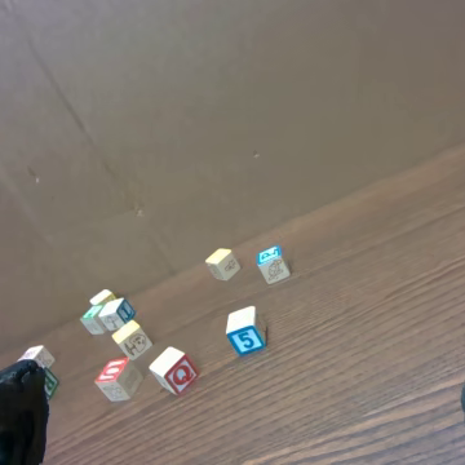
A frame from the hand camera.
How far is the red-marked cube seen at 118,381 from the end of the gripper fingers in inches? 14.9 inches
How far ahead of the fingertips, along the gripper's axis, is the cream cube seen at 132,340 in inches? 12.6 inches
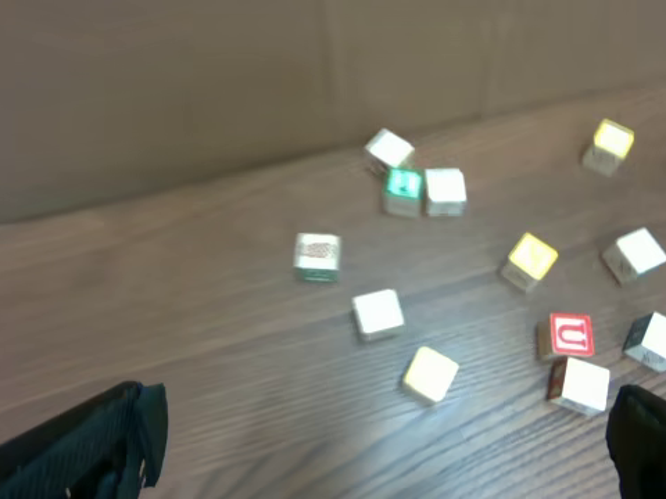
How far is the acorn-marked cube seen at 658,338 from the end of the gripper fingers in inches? 12.5 inches
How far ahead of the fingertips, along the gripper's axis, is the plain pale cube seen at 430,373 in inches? 7.0 inches
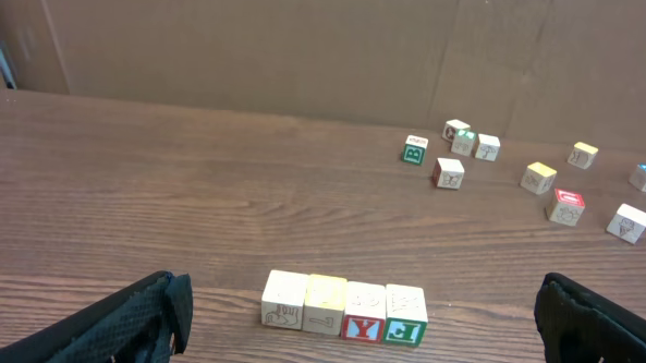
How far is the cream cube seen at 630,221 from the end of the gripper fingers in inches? 17.7 inches
